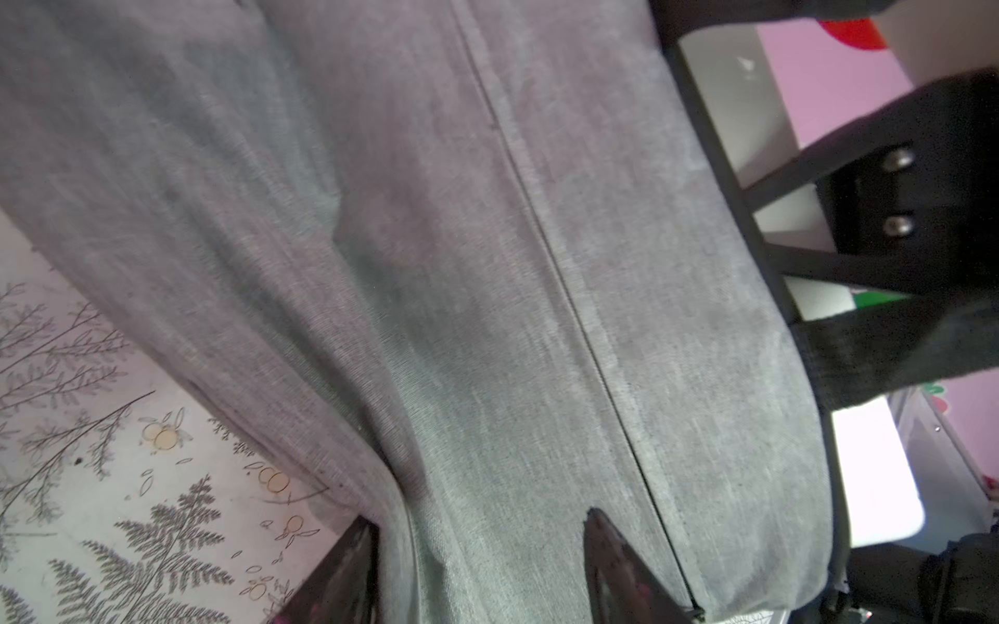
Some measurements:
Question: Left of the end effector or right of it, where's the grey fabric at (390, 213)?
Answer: left

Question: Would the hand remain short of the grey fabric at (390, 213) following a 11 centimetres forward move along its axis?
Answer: Nope

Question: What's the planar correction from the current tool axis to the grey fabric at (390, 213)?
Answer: 3.7 centimetres left; 6.2 centimetres up

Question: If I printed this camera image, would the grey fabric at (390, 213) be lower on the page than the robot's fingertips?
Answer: Nope

